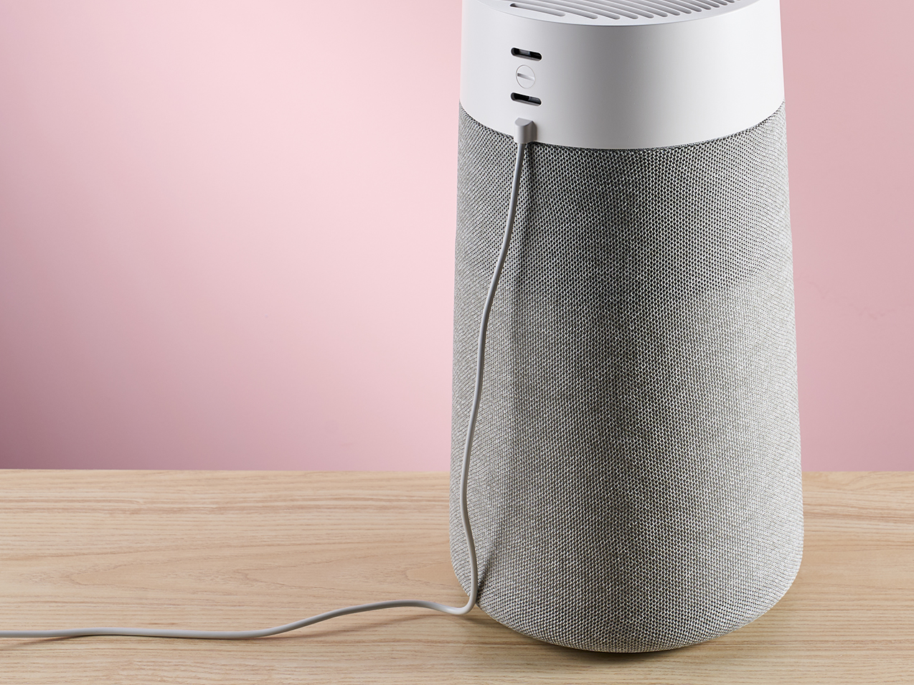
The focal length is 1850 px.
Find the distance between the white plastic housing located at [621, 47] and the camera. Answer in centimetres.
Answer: 128.4cm
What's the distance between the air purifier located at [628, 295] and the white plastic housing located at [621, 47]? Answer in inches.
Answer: 7.0in
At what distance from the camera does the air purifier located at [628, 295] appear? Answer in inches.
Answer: 52.4in
